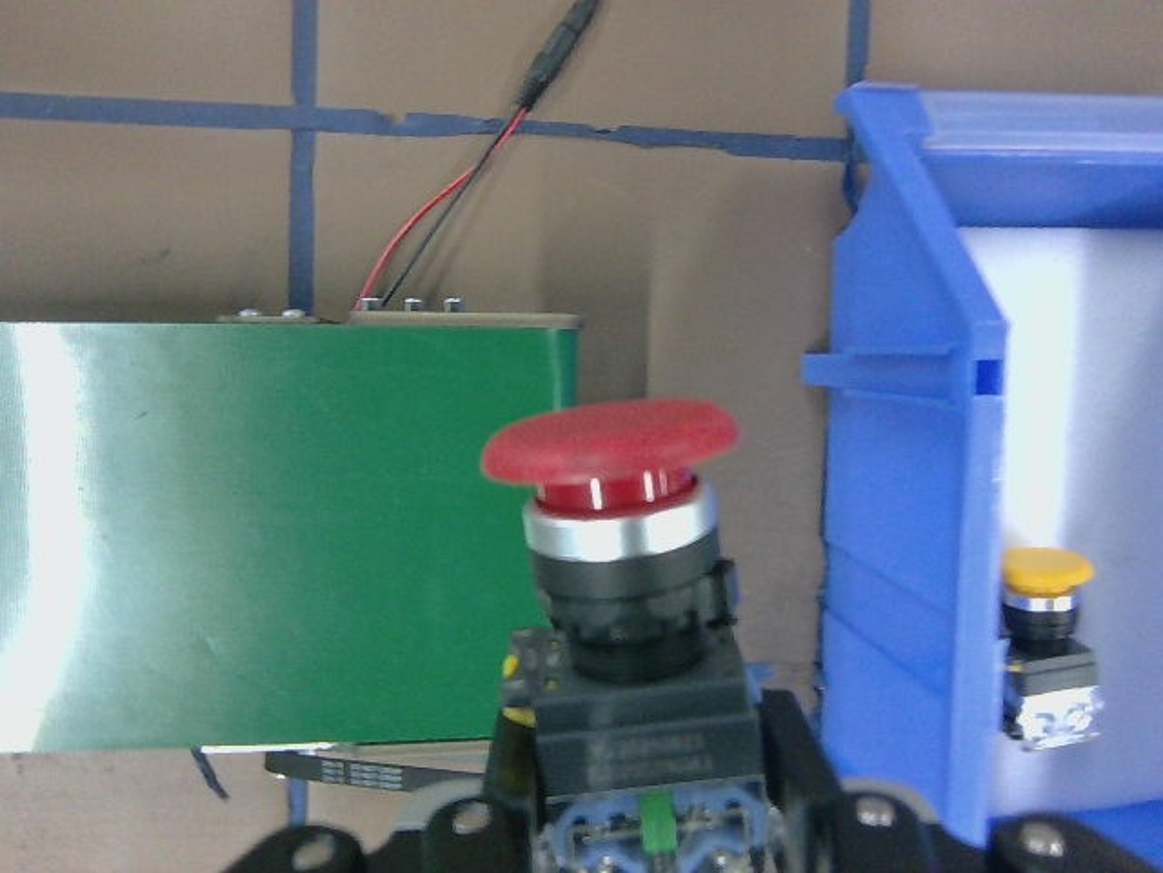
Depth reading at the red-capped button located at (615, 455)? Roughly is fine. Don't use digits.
One hundred thirty-one millimetres.
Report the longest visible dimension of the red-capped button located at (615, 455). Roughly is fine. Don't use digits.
Forty-three millimetres.
